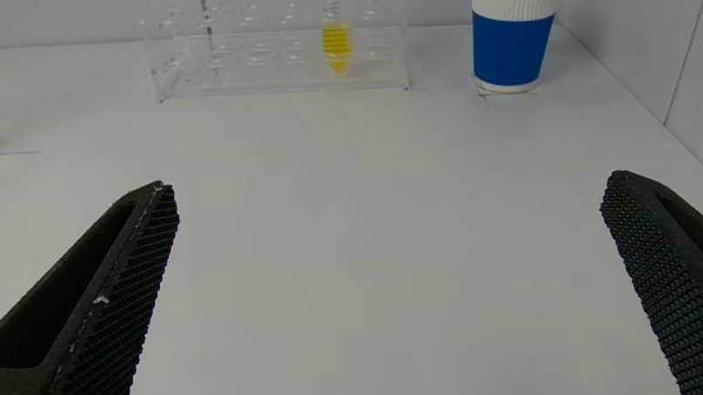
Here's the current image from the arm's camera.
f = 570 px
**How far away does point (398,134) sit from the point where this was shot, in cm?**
approx. 46.4cm

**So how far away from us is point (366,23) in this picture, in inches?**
approx. 24.2in

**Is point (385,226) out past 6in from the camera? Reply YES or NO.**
YES

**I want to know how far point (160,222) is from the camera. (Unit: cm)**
approx. 11.6cm

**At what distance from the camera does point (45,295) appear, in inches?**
approx. 3.5in

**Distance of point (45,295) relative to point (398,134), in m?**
approx. 0.390m

